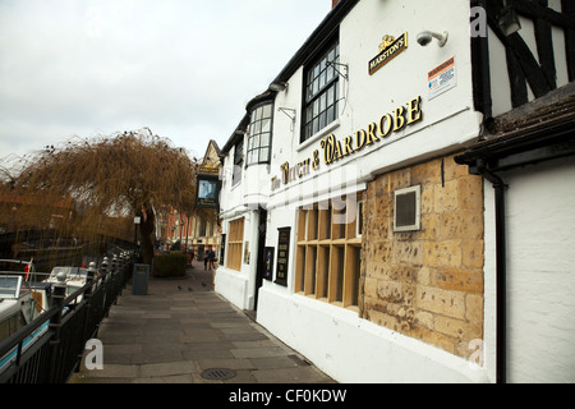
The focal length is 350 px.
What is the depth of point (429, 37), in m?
3.799
